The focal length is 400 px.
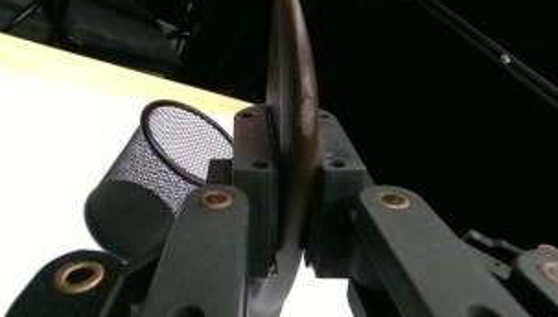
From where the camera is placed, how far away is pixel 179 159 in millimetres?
329

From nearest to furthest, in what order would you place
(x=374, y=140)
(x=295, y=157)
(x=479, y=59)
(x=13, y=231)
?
(x=295, y=157)
(x=13, y=231)
(x=479, y=59)
(x=374, y=140)

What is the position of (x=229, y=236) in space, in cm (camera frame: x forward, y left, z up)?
(6.7, 0.8, -1.3)

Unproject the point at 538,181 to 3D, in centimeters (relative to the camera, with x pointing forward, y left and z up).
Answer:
(105.6, -66.0, -5.7)

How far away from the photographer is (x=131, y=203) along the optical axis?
0.900 feet

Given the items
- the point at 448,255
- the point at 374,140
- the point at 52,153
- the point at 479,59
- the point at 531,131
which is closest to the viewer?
the point at 448,255

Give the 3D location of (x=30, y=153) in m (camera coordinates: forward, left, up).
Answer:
(0.306, 0.198, 0.004)

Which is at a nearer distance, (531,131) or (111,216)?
(111,216)

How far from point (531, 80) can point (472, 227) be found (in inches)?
16.50

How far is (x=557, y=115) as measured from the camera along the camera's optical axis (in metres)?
1.041

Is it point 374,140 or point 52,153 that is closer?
point 52,153

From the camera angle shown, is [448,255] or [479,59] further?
[479,59]

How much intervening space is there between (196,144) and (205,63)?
131.3cm

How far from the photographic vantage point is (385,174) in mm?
1304

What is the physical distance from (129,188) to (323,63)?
50.48 inches

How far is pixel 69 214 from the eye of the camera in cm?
29.2

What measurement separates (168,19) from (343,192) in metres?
2.333

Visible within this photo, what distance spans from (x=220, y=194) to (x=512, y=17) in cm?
129.4

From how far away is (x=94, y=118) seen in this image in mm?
388

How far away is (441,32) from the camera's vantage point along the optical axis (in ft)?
4.024

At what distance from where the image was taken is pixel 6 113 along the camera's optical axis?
1.037 ft

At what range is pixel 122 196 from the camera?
0.905ft

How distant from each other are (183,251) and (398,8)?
1.409 m
